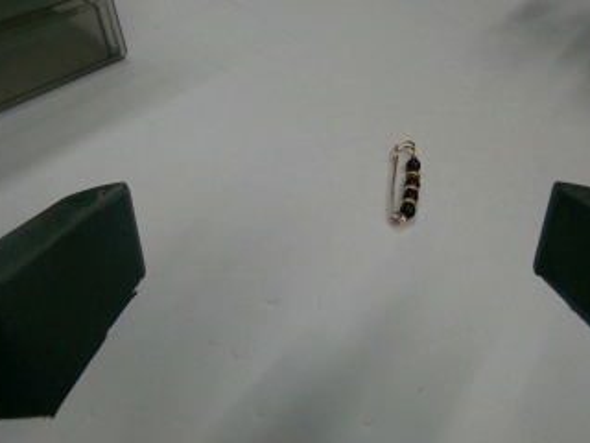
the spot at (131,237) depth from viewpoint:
8.3 cm
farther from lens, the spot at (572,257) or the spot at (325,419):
The spot at (325,419)
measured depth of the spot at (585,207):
7.1 cm
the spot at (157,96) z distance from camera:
21.9 cm
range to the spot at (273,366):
14.2 cm
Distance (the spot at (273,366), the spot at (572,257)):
10.2 cm
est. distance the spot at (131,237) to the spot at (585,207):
8.8 cm
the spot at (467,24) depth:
30.6 cm
